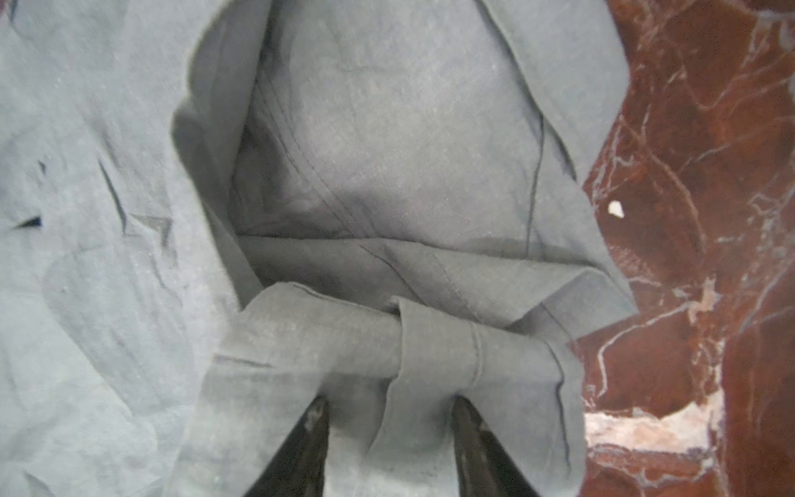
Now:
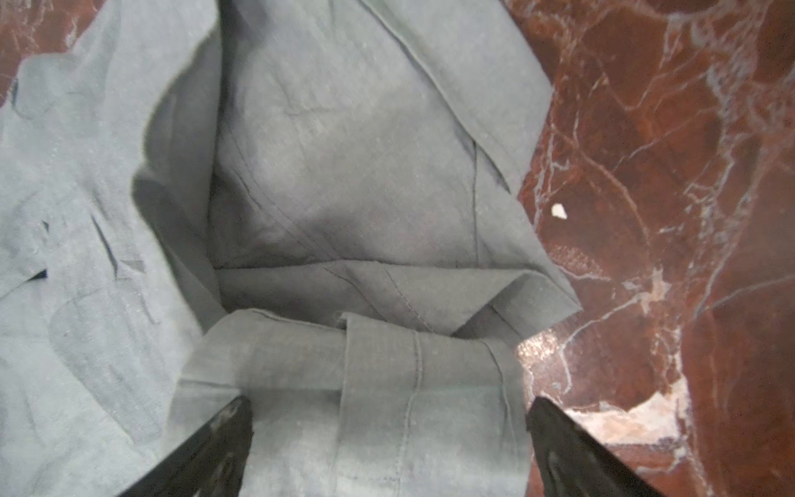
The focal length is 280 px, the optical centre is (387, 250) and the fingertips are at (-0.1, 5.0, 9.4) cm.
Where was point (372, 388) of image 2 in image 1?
[428, 380]
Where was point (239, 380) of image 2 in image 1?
[283, 361]
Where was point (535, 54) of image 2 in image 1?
[619, 35]
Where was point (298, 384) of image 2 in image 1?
[347, 369]
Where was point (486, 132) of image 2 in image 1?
[560, 114]
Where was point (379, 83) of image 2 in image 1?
[446, 45]
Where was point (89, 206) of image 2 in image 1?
[96, 150]
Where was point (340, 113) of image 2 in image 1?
[397, 75]
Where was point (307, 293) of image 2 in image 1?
[339, 269]
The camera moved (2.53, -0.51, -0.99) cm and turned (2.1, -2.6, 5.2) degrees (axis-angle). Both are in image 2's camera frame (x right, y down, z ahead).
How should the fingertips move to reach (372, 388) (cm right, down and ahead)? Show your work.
In image 1: (428, 380)
Lens distortion: small
With the camera's turn undone = (428, 380) rotated by (-2.1, 2.6, -5.2) degrees = (454, 389)
Parallax in x = 454 − 372 = 82 px
Pixels from centre = 454 − 387 = 67 px
Depth = (focal length × move right − pixels from centre × move ahead) ÷ parallax = (280 × 2.53 − 67 × (-0.99)) ÷ 82 = (708.4 − (-66.33)) ÷ 82 = 774.73 ÷ 82 = 9.4 cm
Right of the camera ≈ -0.5 cm
Down from the camera ≈ 4.4 cm
From the fingertips = (right, down, depth) − fingertips = (-0.5, 4.4, 9.4) − (-0.1, 5.0, 9.4) = (-0.4, -0.6, 0.0) cm
Would closing now pinch that exact spot? yes
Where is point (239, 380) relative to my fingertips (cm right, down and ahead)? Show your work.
In image 1: (283, 361)
Lens distortion: small
With the camera's turn undone = (283, 361) rotated by (-2.1, 2.6, -5.2) degrees = (307, 380)
Parallax in x = 307 − 239 = 68 px
Pixels from centre = 307 − 387 = -80 px
Depth = (focal length × move right − pixels from centre × move ahead) ÷ parallax = (280 × 2.53 − (-80) × (-0.99)) ÷ 68 = (708.4 − 79.2) ÷ 68 = 629.2 ÷ 68 = 9.3 cm
Right of the camera ≈ -4.8 cm
Down from the camera ≈ 4.0 cm
From the fingertips = (right, down, depth) − fingertips = (-4.8, 4.0, 9.3) − (-0.1, 5.0, 9.4) = (-4.7, -1.0, -0.1) cm
Would closing now pinch that exact spot? maybe
